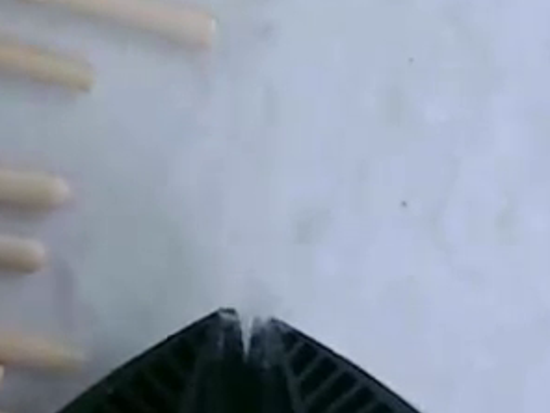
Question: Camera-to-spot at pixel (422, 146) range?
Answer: Around 15.2 centimetres

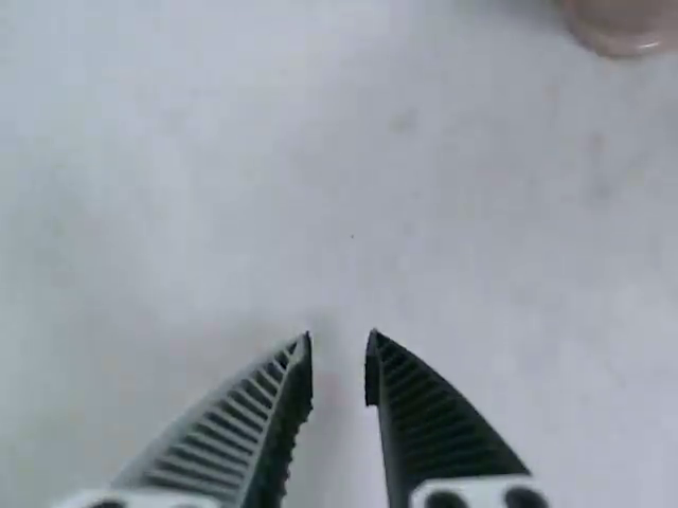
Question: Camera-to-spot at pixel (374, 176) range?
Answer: Around 15.3 centimetres

